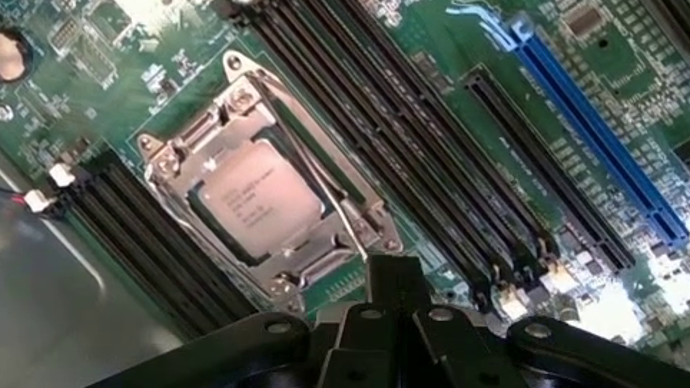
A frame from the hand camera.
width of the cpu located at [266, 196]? 4.5 cm
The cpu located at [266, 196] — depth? 22.5 cm
